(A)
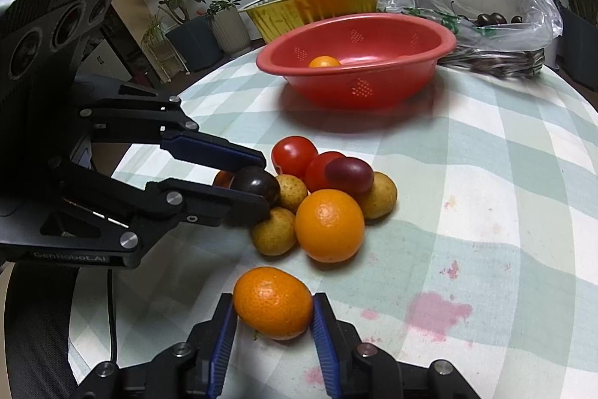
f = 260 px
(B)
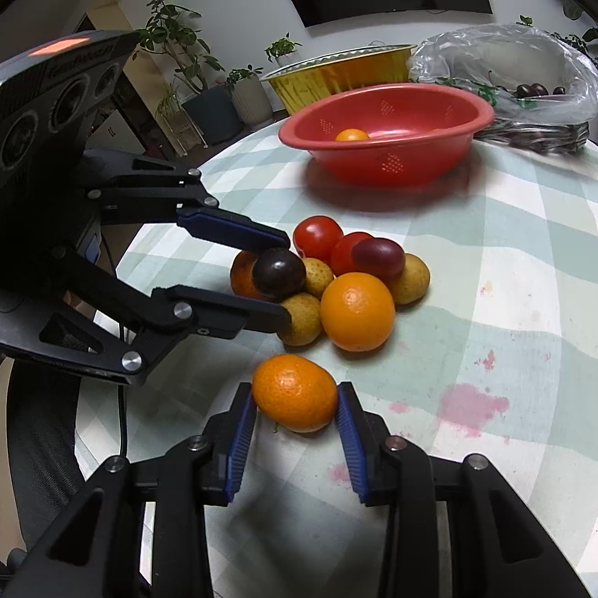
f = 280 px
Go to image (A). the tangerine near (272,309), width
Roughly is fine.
0.04 m
